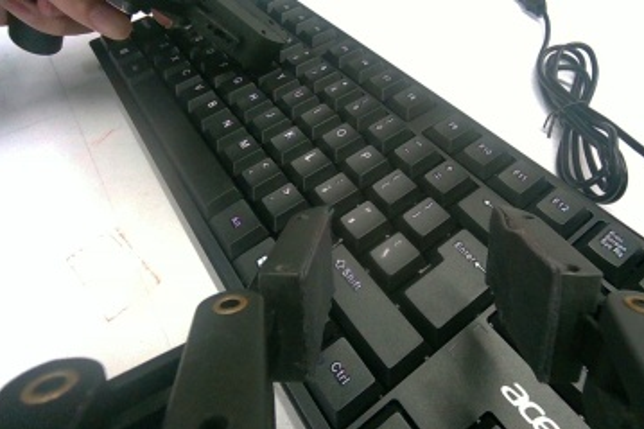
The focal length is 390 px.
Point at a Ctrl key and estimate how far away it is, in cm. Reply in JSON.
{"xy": [341, 383], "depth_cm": 11.4}
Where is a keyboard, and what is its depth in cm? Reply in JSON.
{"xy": [327, 131], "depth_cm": 18.1}
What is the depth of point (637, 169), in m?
0.182
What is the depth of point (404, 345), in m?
0.119
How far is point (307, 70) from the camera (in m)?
0.205
